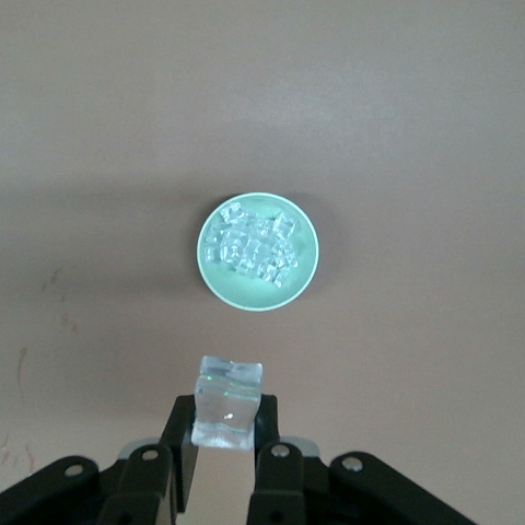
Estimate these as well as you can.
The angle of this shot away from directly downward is 15°.
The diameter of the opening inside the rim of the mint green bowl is 12.9cm.
